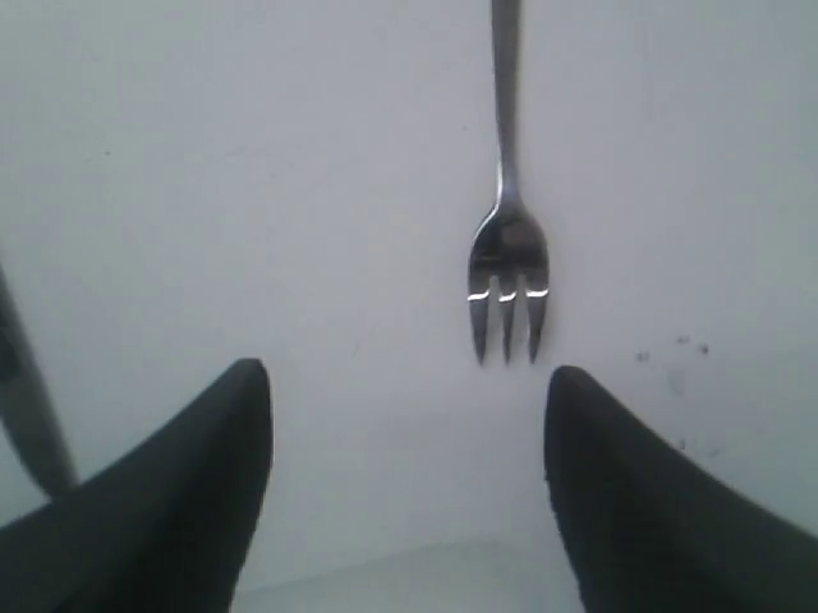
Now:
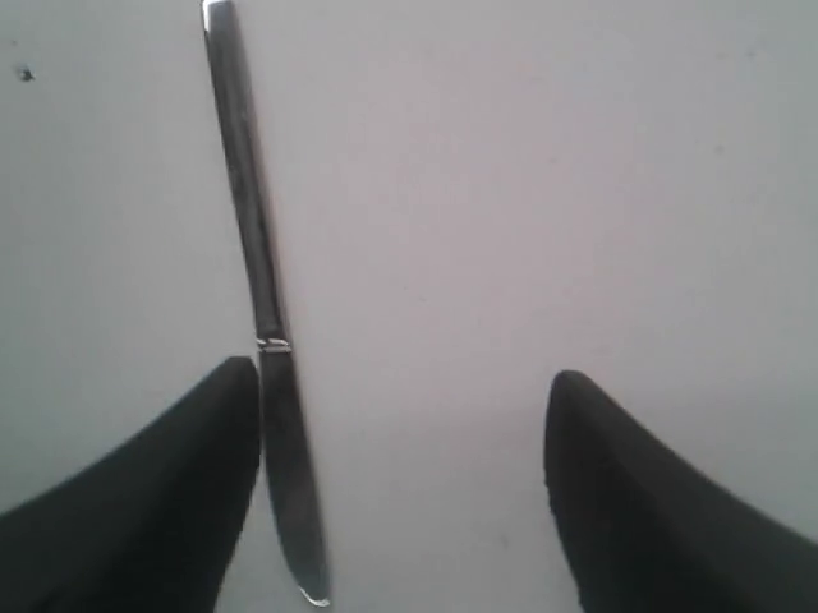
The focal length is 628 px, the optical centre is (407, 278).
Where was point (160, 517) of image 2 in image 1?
on the gripper
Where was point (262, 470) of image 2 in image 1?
on the gripper
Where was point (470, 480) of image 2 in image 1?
[192, 365]
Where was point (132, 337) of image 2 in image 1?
out of view
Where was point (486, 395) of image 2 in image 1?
[190, 267]
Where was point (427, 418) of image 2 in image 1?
[131, 301]
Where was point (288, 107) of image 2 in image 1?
out of view
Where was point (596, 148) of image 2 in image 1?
out of view
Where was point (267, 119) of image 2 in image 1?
out of view
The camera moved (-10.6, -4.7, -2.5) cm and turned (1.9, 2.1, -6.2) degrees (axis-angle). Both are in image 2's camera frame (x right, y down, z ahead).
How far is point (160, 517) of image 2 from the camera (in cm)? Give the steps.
In image 1: it moves with the camera, so can't triangulate
Depth by eye ≈ 7.6 cm
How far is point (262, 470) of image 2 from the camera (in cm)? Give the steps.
In image 1: it moves with the camera, so can't triangulate
Depth by eye ≈ 10.8 cm
